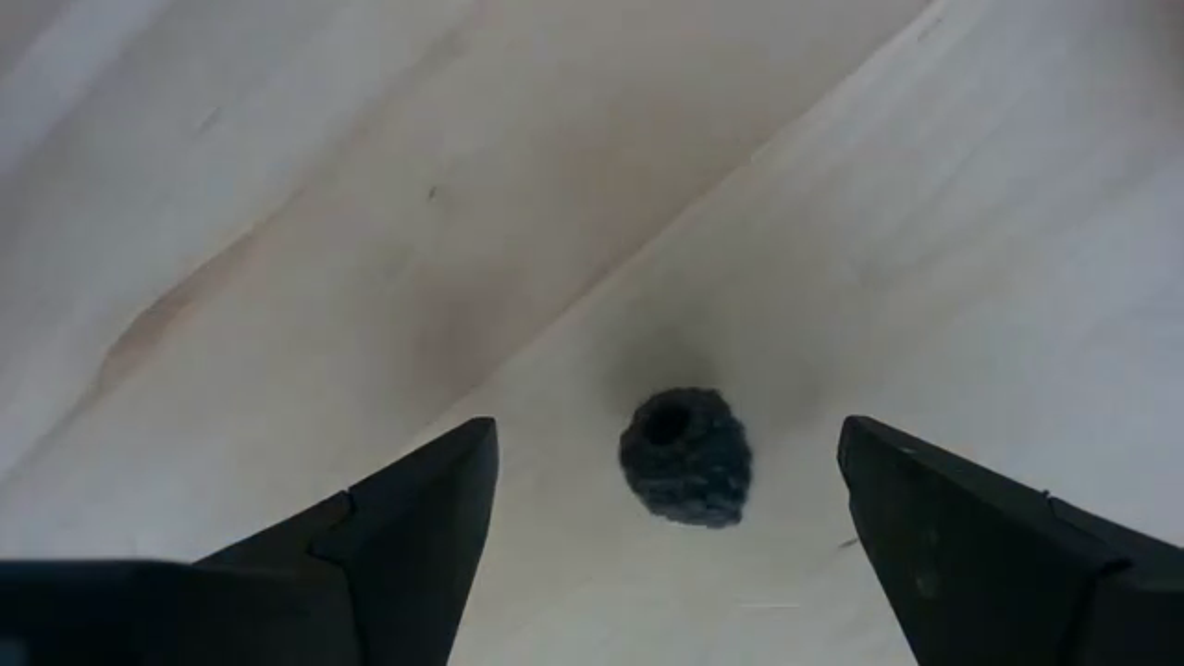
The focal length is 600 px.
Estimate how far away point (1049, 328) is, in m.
0.11
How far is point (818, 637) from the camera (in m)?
0.13
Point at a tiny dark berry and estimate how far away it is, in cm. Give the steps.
Location: (685, 456)
Endpoints: (685, 387), (685, 524)
Apparent span = 524 - 387 = 137 px
Real span: about 2.4 cm
Distance = focal length * real span / apparent span = 600 * 2.4 / 137 = 10.5 cm
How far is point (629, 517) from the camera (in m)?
0.12
